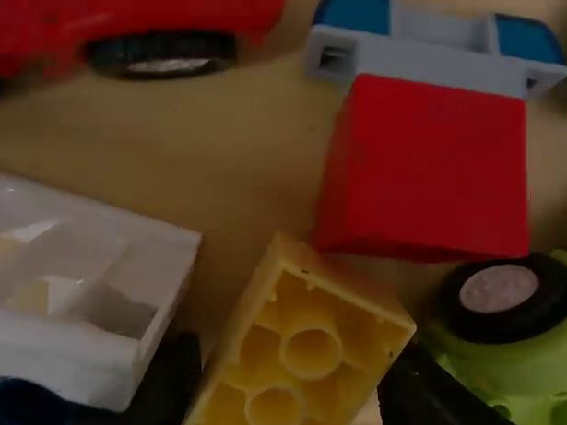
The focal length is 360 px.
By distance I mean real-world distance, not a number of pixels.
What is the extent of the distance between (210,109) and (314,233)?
4.1 centimetres

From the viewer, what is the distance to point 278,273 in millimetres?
73

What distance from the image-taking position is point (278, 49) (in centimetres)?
8.6

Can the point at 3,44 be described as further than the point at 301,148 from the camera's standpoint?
No

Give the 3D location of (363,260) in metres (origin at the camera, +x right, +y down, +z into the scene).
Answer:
(0.022, 0.013, 0.099)

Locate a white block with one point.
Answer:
(146, 256)

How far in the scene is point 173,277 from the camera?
0.08 m

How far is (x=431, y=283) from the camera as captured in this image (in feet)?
0.33

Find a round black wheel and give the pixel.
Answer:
[500, 289]

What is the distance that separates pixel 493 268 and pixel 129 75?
10.2cm

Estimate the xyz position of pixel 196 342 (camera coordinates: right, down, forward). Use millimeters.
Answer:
(-22, 32, 89)

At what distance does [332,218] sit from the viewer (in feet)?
0.25

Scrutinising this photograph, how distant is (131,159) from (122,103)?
0.54 inches

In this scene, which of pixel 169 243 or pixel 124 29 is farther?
pixel 169 243

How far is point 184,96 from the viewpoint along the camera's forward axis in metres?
0.09

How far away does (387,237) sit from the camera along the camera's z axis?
0.07m

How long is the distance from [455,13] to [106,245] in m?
0.10

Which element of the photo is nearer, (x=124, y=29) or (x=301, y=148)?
(x=124, y=29)

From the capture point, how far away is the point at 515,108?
0.230 feet

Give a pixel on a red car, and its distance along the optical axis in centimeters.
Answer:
(170, 12), 6.4 centimeters

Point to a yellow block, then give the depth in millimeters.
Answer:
(312, 351), 76 millimeters
